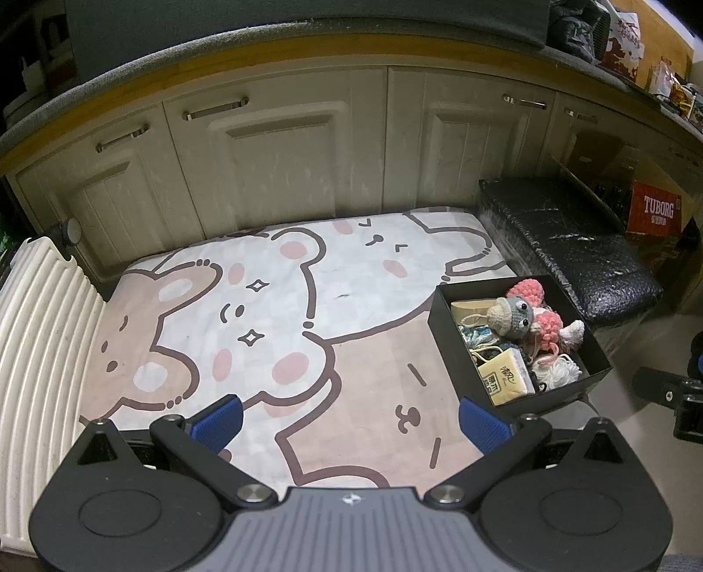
From where this photo was taken, how far away is the spot at [173, 110]? No need to be exact. Use a full sentence.
Seen from the camera, the spot at [173, 110] lies at a depth of 16 inches.
From where this photo was taken, how far away is the spot at [563, 86]? No need to be exact. Use a full sentence.
Seen from the camera, the spot at [563, 86] lies at a depth of 16 inches.
From where this photo was taken, how far away is the spot at [621, 336]? No need to be exact. Use a full sentence.
Seen from the camera, the spot at [621, 336] lies at a depth of 14 inches.
From where this photo was taken, how far away is the spot at [208, 224]? No need to be exact. Use a full sentence.
Seen from the camera, the spot at [208, 224] lies at a depth of 23 inches.
